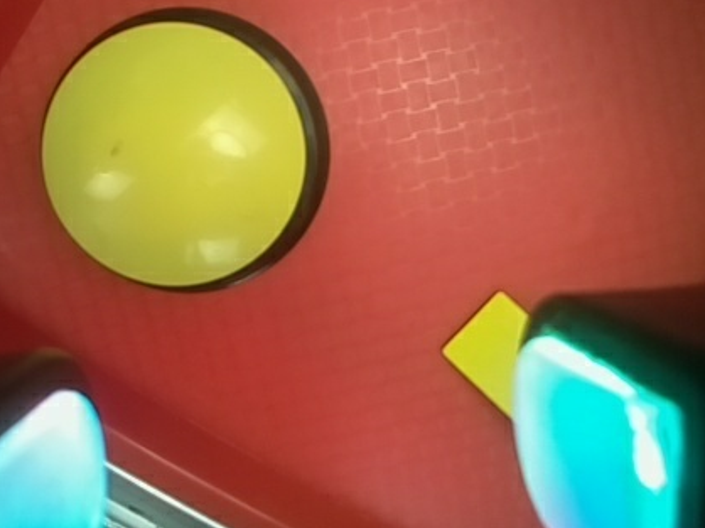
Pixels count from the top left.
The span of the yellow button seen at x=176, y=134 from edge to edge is 7.1cm.
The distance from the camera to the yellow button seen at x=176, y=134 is 14.3cm.
